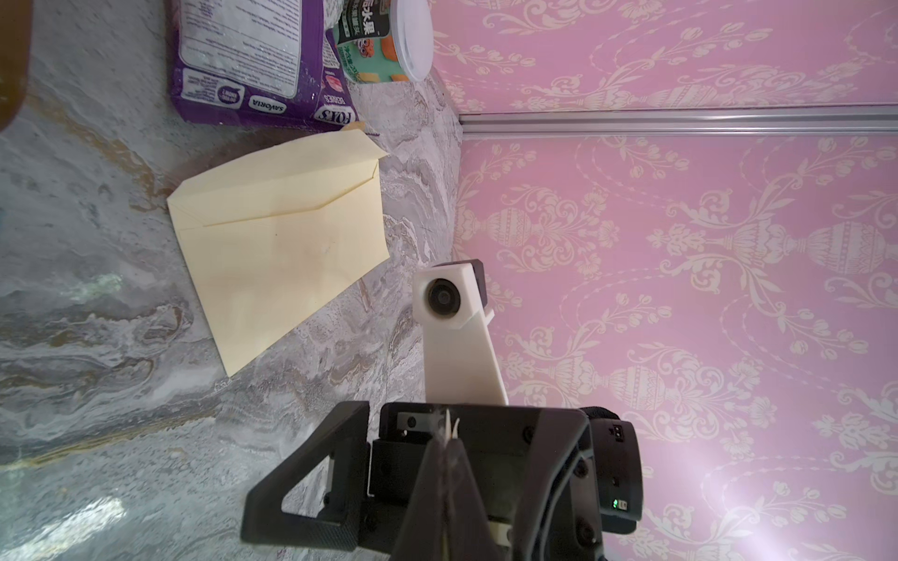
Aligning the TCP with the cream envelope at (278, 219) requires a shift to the left.
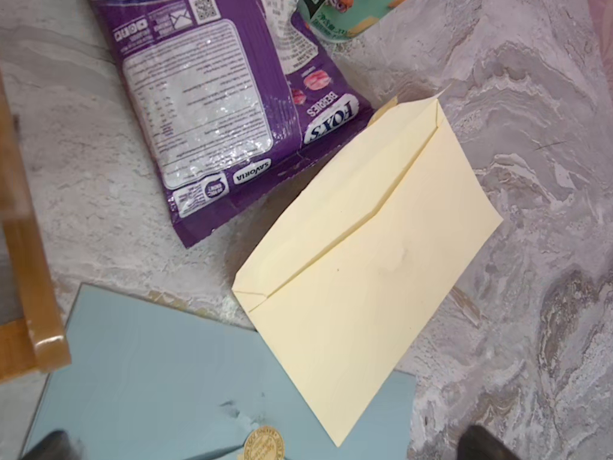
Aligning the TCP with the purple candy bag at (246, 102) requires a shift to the left.
